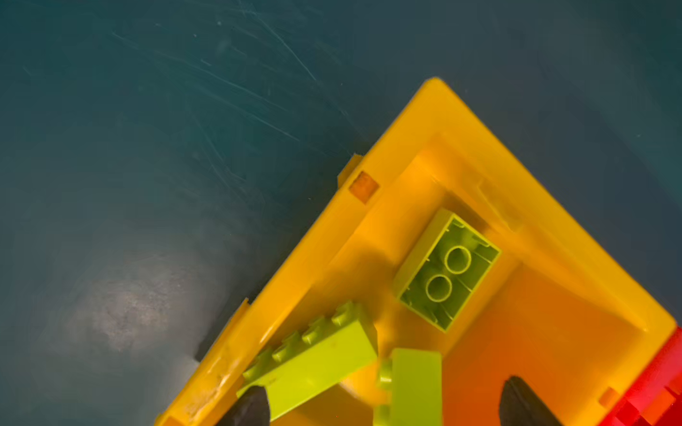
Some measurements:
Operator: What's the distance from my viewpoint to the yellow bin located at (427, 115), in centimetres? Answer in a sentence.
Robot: The camera is separated from the yellow bin located at (427, 115) by 9.0 cm.
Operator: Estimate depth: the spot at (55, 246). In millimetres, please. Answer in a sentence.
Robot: Looking through the camera, the spot at (55, 246) is about 178 mm away.
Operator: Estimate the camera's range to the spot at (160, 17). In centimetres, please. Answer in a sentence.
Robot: The spot at (160, 17) is at a depth of 15.8 cm.
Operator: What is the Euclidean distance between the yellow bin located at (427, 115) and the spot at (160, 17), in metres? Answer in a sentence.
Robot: The straight-line distance between the yellow bin located at (427, 115) and the spot at (160, 17) is 0.139 m.
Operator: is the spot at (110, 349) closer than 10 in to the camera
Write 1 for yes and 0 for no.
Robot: 1
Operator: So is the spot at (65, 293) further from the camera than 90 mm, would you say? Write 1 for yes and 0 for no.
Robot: 1
